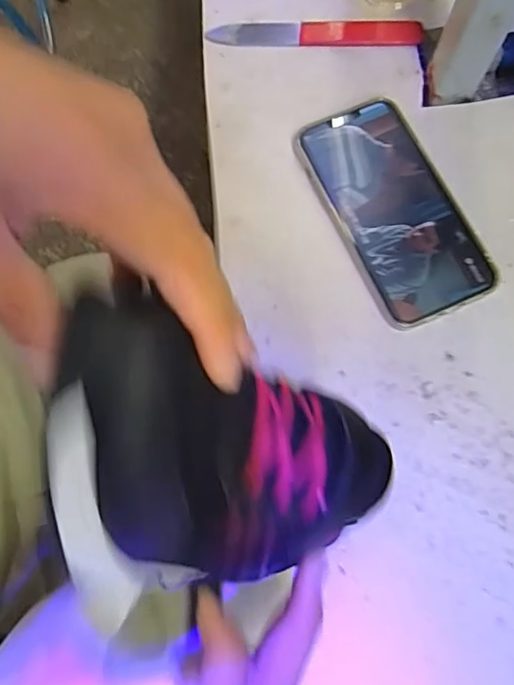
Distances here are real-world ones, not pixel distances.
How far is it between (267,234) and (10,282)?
0.742ft

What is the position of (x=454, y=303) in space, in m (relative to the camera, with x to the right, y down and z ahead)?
(0.128, -0.027, 0.356)

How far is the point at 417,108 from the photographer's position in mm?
393

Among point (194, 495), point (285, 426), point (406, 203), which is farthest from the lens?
point (406, 203)

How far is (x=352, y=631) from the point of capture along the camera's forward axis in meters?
0.329

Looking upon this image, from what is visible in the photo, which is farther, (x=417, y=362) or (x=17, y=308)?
(x=417, y=362)

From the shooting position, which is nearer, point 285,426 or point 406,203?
point 285,426

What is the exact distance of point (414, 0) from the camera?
0.412m

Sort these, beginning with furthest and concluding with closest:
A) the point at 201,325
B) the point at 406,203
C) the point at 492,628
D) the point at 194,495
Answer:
the point at 406,203 > the point at 492,628 > the point at 194,495 > the point at 201,325

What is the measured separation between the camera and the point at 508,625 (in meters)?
0.325

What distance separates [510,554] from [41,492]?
0.297m

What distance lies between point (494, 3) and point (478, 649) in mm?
371

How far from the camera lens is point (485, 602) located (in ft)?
1.075

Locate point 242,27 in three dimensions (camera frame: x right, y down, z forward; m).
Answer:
(-0.012, -0.255, 0.413)

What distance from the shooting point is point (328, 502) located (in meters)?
0.229

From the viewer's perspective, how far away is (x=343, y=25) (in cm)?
40.9

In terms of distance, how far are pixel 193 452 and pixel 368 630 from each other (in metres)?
0.207

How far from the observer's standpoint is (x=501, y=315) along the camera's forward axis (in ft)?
1.191

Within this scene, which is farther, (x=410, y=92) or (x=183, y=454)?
(x=410, y=92)

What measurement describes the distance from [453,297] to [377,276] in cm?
4.9

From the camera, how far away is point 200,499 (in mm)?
196

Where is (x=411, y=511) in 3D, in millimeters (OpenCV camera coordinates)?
(91, 97, 337)

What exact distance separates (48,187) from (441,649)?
0.321m
